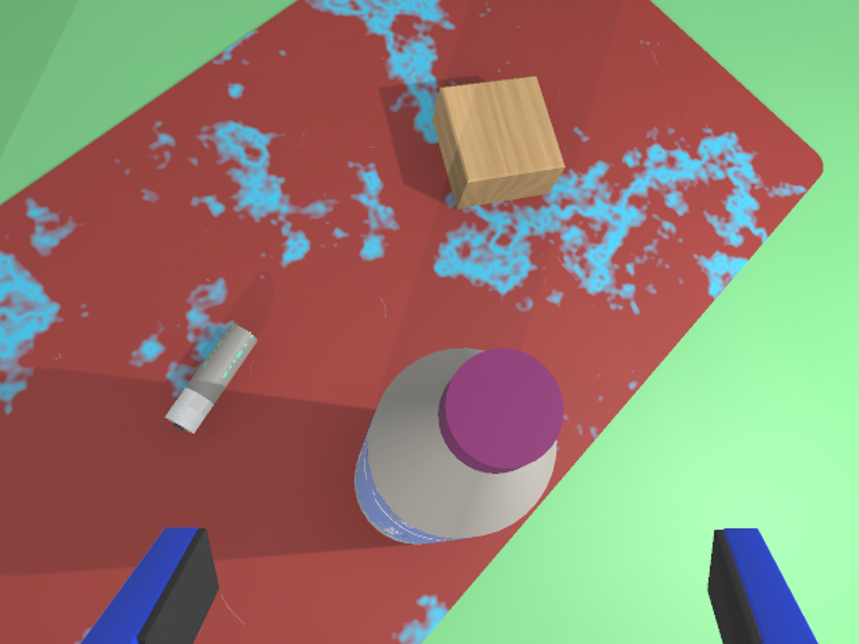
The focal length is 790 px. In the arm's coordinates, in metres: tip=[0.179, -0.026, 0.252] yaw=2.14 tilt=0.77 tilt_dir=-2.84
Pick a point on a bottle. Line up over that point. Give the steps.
Bottle: pixel (483, 431)
Going straight down, the gripper lands at: (368, 558)
Gap right in the image: about 0.017 m
Gap up in the image: about 0.030 m
Image right, in the arm's axes = (cos(yaw), sin(yaw)) = (cos(2.14), sin(2.14)) = (-0.539, 0.842)
Image up, in the arm's axes = (-sin(yaw), cos(yaw)) = (-0.842, -0.539)
Move = gap right * image right + gap up * image up = 0.017 * (-0.539, 0.842) + 0.030 * (-0.842, -0.539) = (-0.034, -0.002) m
Goal = tip + move = (0.179, -0.026) + (-0.034, -0.002) = (0.145, -0.028) m
Distance to move = sqrt((-0.034)^2 + (-0.002)^2) = 0.034 m
Already lined up (within 0.02 m)? 0.034 >= 0.02, so no
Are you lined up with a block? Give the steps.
Block: pixel (497, 141)
Going straight down, the gripper lands at: (368, 558)
Gap right in the image: about 0.053 m
Gap up in the image: about 0.199 m
Image right, in the arm's axes = (cos(yaw), sin(yaw)) = (cos(2.14), sin(2.14)) = (-0.539, 0.842)
Image up, in the arm's axes = (-sin(yaw), cos(yaw)) = (-0.842, -0.539)
Move = gap right * image right + gap up * image up = 0.053 * (-0.539, 0.842) + 0.199 * (-0.842, -0.539) = (-0.196, -0.063) m
Goal = tip + move = (0.179, -0.026) + (-0.196, -0.063) = (-0.017, -0.089) m
Distance to move = sqrt((-0.196)^2 + (-0.063)^2) = 0.206 m
Lined up (within 0.02 m)? 0.206 >= 0.02, so no
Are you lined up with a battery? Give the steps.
Battery: pixel (211, 378)
Going straight down, the gripper lands at: (368, 558)
Gap right in the image: about -0.072 m
Gap up in the image: about 0.076 m
Image right, in the arm's axes = (cos(yaw), sin(yaw)) = (cos(2.14), sin(2.14)) = (-0.539, 0.842)
Image up, in the arm's axes = (-sin(yaw), cos(yaw)) = (-0.842, -0.539)
Move = gap right * image right + gap up * image up = -0.072 * (-0.539, 0.842) + 0.076 * (-0.842, -0.539) = (-0.025, -0.102) m
Goal = tip + move = (0.179, -0.026) + (-0.025, -0.102) = (0.154, -0.128) m
Distance to move = sqrt((-0.025)^2 + (-0.102)^2) = 0.105 m
Lined up (within 0.02 m)? 0.105 >= 0.02, so no
